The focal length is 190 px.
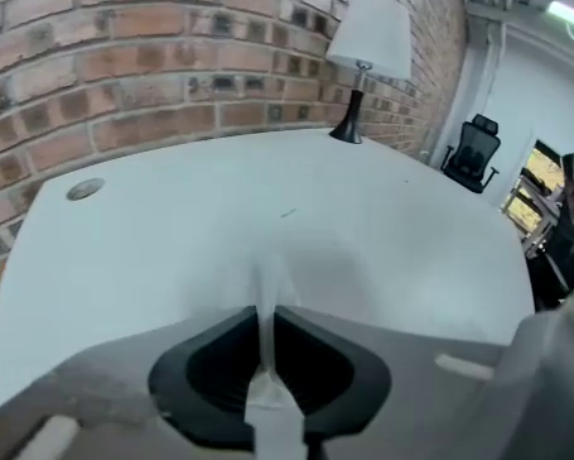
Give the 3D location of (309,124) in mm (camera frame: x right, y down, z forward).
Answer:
(75, -314, 525)

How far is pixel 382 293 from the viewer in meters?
0.154

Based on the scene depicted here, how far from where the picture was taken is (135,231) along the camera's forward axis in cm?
15.0

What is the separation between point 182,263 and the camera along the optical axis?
0.458 ft

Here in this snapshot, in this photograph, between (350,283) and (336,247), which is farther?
(336,247)

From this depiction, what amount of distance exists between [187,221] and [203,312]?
0.093m

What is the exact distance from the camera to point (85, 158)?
8.06 inches

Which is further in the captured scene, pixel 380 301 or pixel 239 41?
pixel 239 41

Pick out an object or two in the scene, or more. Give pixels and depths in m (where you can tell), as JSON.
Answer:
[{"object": "lamp", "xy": [369, 44], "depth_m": 0.285}, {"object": "table", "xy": [140, 249], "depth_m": 0.138}, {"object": "tissue", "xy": [269, 283]}]

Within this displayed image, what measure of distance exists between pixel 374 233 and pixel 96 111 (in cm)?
44.2

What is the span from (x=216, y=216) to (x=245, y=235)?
1.60 inches

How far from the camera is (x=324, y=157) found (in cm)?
36.3

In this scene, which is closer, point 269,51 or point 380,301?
point 380,301

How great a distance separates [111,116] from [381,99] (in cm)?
95.9

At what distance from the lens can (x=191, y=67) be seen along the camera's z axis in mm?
239

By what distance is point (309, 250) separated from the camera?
0.176m

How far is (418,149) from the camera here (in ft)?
5.342

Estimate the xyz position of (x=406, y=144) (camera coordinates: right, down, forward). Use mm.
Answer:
(938, -625, 1287)
